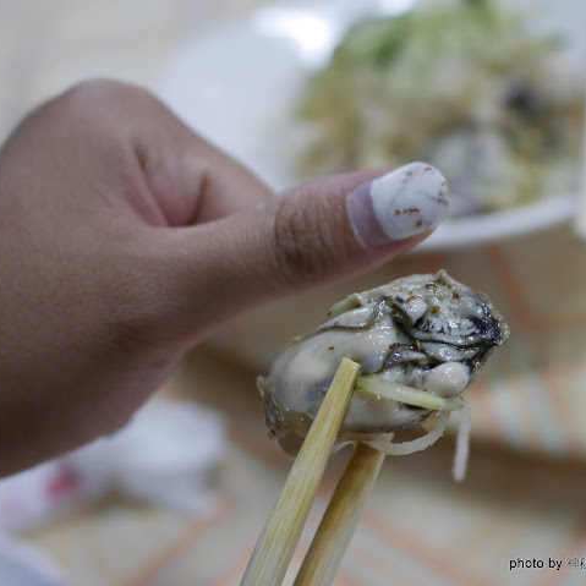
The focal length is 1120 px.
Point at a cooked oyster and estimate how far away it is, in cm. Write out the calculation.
Position in the image: (385, 351)
Endpoints: (266, 410), (493, 310)
Apparent span = √((493 − 266)² + (410 − 310)²) = 248 px
Actual span ≈ 4.4 cm
Depth = focal length × actual span / apparent span = 1120 × 4.4 / 248 = 19.9 cm
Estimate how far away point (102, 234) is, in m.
0.25
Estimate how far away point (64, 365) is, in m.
0.25
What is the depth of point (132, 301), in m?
0.24
